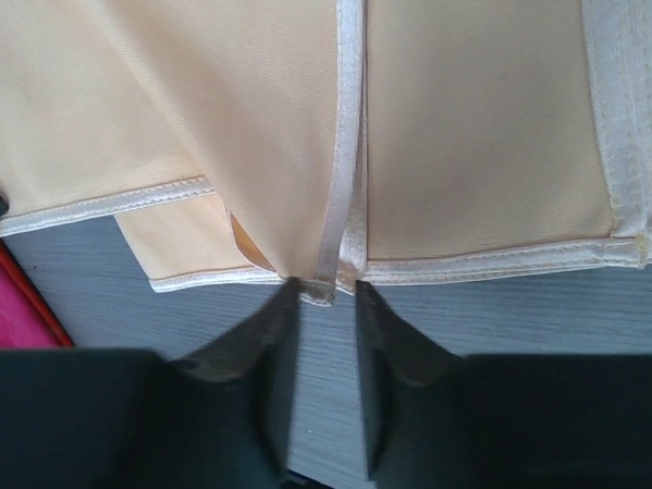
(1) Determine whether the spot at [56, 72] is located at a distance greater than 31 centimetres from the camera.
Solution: no
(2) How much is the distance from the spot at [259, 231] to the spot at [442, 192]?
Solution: 6.9 centimetres
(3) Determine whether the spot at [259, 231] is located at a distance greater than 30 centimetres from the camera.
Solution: no
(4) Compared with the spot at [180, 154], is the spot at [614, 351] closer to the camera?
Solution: yes
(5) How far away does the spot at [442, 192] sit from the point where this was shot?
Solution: 13.2 centimetres
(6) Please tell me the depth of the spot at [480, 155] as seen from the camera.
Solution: 12.0 centimetres
